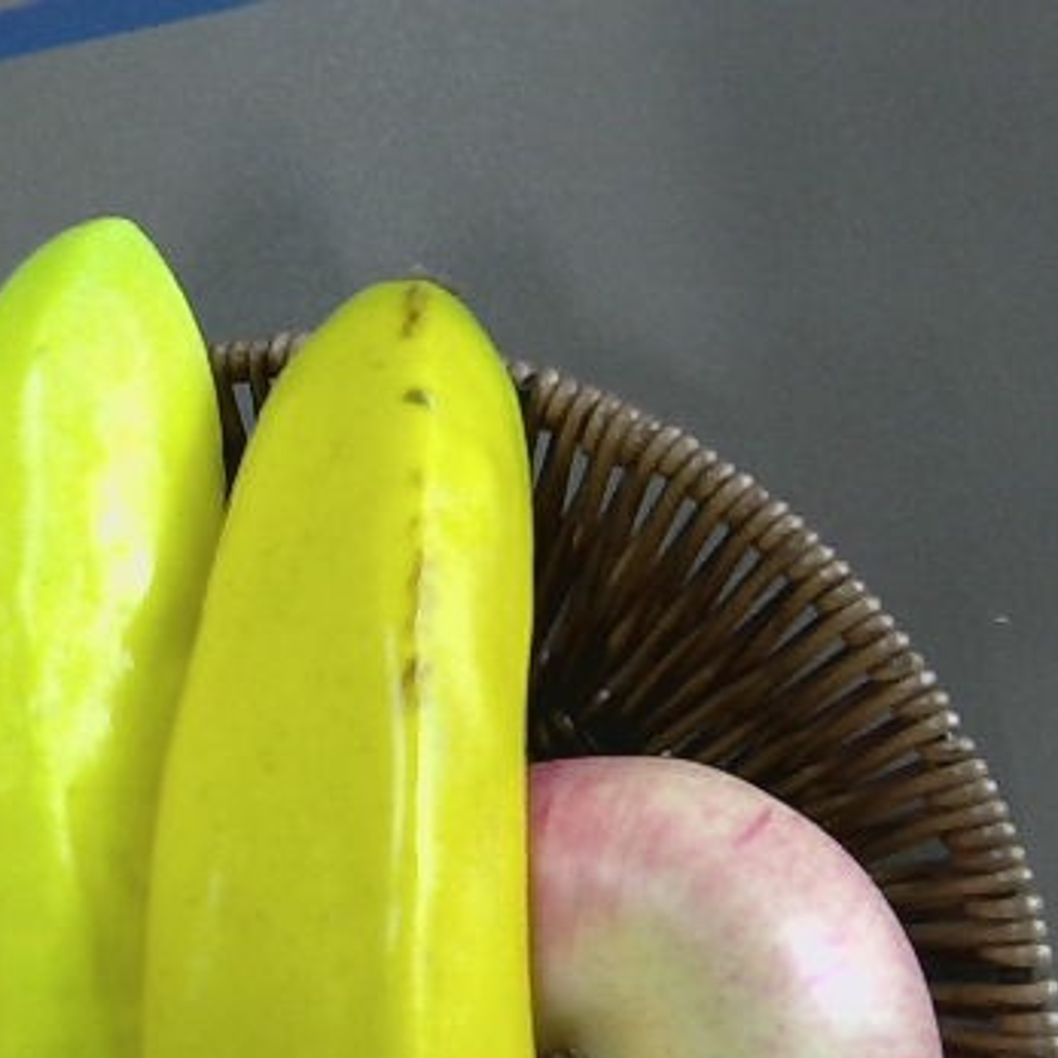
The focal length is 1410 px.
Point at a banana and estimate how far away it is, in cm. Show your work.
Pixel: (336, 952)
Edges: (151, 890), (525, 869)
Apparent span = √((525 − 151)² + (890 − 869)²) = 375 px
True span ≈ 4.2 cm
Depth = focal length × true span ÷ apparent span = 1410 × 4.2 ÷ 375 = 15.8 cm
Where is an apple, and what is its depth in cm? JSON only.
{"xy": [736, 1019], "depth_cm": 16.5}
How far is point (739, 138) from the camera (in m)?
0.252
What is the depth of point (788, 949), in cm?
16.7
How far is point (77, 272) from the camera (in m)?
0.189
